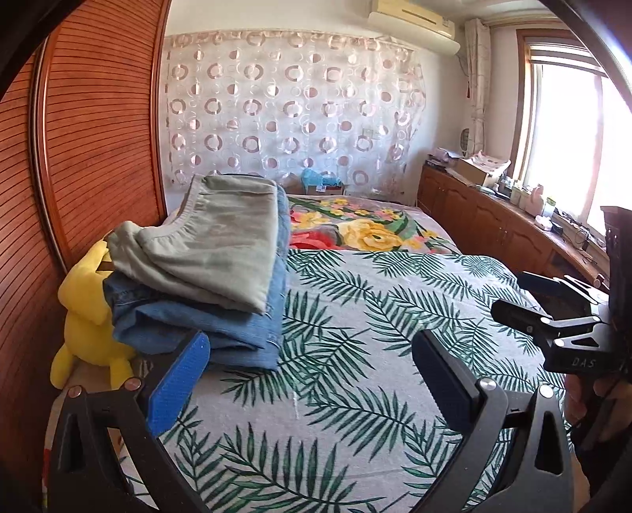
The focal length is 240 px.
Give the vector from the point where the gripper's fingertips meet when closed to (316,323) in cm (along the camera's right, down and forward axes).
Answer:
(0.8, 3.1, 14.8)

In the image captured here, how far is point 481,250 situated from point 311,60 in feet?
6.185

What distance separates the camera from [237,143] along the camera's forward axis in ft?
5.615

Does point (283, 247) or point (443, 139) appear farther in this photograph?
point (443, 139)

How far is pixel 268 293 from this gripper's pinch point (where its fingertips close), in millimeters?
93

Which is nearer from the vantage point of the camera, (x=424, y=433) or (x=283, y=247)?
(x=424, y=433)

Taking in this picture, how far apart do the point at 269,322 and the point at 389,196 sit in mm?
2139

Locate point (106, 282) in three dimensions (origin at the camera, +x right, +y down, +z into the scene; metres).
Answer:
(-0.191, 0.015, 0.171)

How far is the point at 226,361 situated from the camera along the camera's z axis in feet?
0.613

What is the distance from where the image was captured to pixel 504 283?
0.376 m

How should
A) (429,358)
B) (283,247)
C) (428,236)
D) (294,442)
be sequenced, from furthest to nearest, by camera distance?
1. (428,236)
2. (283,247)
3. (294,442)
4. (429,358)

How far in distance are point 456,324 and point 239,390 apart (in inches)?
11.17

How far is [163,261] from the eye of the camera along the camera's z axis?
174 mm

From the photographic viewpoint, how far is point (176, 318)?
0.547 ft

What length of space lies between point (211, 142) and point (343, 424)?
2043 mm

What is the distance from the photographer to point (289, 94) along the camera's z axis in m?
1.544

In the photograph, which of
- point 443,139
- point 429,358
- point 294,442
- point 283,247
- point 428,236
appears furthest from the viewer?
point 443,139

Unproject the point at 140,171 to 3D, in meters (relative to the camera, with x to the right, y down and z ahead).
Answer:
(-0.713, -0.398, 0.792)

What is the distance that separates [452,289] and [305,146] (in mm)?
1796

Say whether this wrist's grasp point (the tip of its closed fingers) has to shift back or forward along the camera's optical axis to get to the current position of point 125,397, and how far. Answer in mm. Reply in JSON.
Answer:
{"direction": "back", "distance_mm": 77}

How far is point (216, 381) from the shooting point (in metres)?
0.202

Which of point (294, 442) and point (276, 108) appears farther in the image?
point (276, 108)

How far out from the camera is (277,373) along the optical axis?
219 millimetres

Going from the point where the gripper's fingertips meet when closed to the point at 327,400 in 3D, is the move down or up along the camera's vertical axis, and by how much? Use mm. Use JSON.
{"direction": "down", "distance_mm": 87}

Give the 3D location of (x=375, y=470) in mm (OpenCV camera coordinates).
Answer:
(53, 166, 142)

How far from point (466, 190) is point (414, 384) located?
1.795m

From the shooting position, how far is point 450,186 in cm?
166.3
